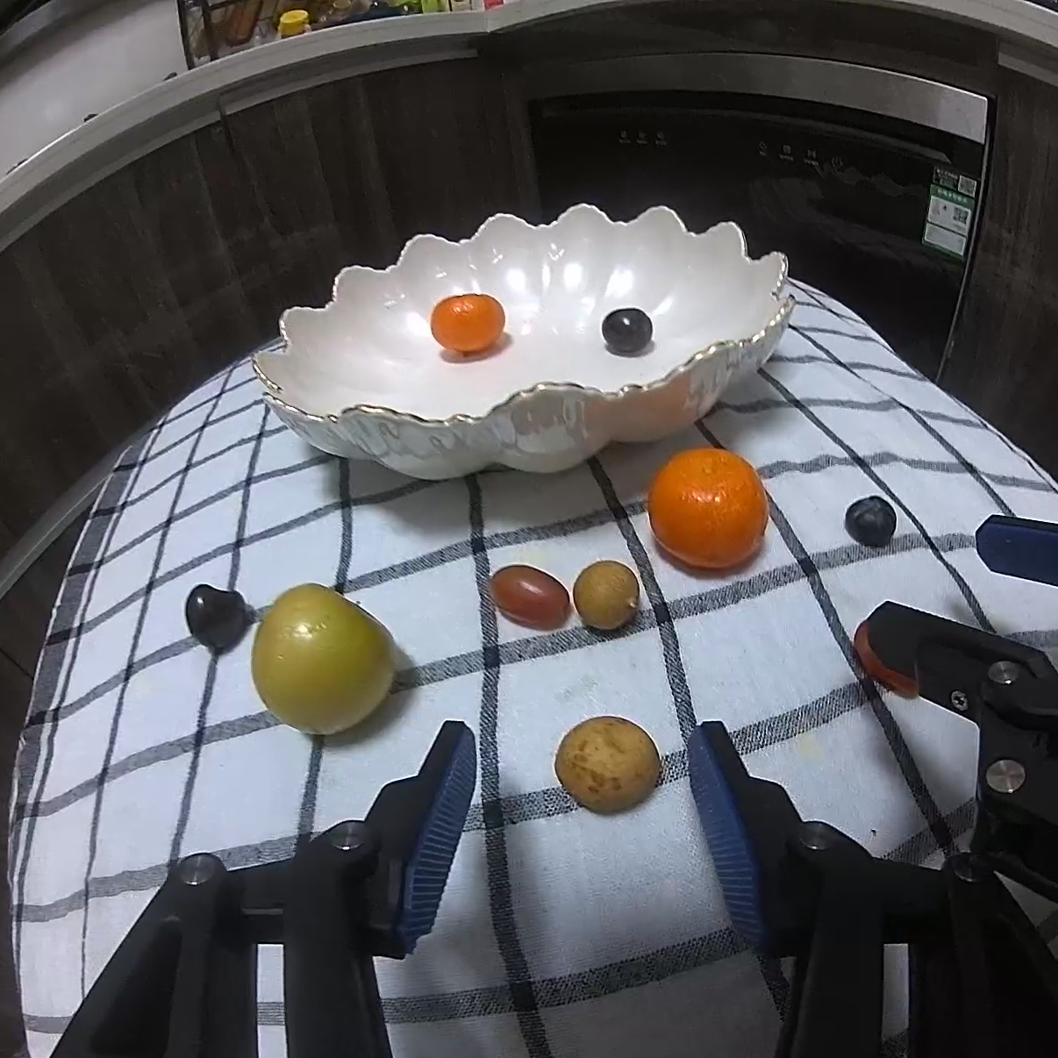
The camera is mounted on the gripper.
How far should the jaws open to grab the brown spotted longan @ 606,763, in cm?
3
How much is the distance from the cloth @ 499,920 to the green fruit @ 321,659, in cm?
9
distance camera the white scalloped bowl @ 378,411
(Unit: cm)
16
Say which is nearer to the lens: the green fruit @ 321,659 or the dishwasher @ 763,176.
green fruit
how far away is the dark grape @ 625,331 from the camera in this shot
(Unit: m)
0.28
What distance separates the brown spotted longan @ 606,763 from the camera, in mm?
134
